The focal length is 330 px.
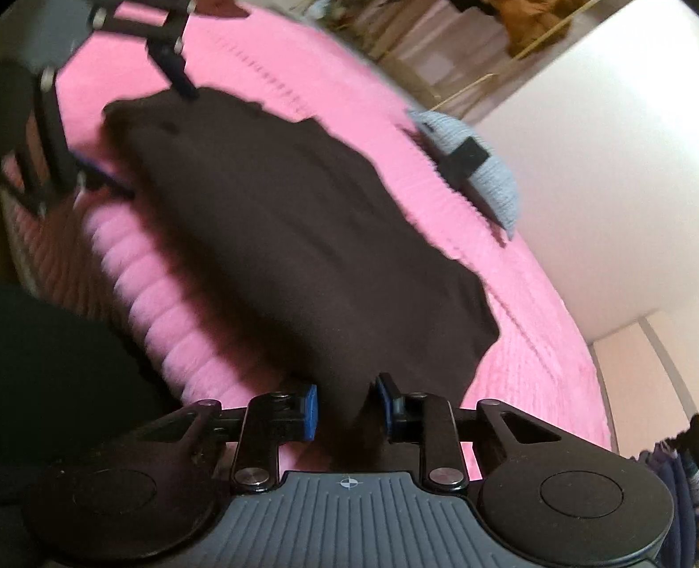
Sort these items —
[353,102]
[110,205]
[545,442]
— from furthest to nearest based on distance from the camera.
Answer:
[353,102] > [110,205] > [545,442]

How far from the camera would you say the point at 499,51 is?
165.2cm

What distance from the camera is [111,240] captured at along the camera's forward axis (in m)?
0.129

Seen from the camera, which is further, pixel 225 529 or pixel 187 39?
pixel 187 39

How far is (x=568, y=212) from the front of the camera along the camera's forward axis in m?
1.249

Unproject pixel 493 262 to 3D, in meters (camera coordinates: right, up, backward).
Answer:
(0.273, 0.043, -0.595)

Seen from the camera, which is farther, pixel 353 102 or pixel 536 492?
pixel 353 102

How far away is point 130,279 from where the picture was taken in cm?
12.7

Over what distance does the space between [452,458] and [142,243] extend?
0.459 ft

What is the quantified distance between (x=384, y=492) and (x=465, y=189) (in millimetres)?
836

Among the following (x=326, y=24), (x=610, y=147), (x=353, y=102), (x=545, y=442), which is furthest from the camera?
(x=326, y=24)

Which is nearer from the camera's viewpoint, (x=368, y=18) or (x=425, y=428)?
(x=425, y=428)

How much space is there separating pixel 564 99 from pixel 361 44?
5.215ft

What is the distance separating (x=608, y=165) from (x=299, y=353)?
1.610 metres

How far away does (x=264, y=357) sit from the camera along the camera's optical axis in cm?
12.9

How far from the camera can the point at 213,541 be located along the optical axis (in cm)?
3.7

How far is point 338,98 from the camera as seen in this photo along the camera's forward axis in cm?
54.7

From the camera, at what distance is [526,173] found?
1291mm

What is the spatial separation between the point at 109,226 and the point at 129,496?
5.30 inches

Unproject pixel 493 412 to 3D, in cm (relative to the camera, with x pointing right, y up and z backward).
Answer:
(4.0, -3.5, -8.2)

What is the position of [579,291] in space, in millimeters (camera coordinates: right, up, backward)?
(1110, -22, -1342)

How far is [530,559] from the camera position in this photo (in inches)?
1.25

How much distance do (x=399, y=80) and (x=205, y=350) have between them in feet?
8.100
